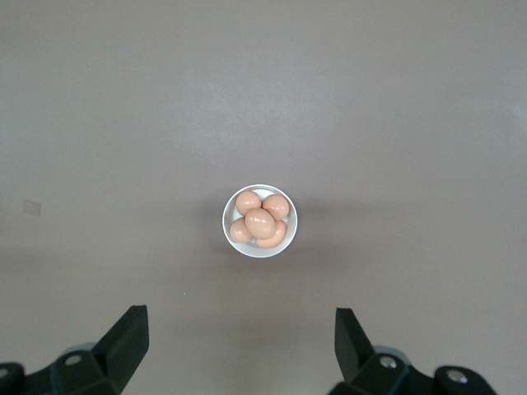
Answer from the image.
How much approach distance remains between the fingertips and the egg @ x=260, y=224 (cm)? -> 32.2 centimeters
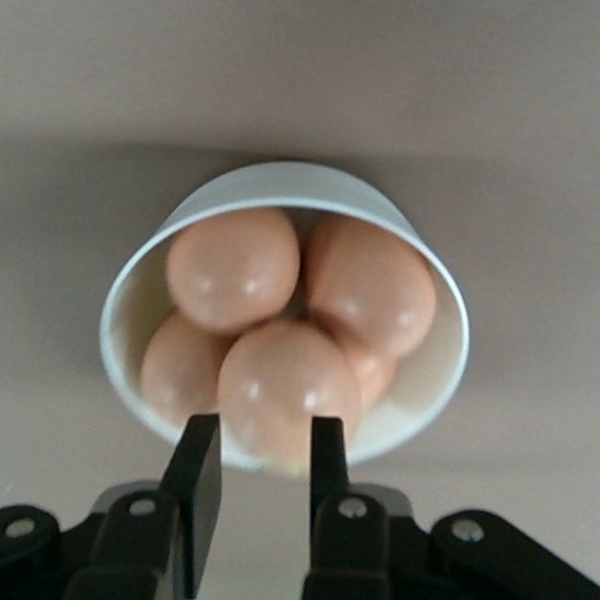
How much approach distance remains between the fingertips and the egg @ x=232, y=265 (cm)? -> 3.5 centimeters
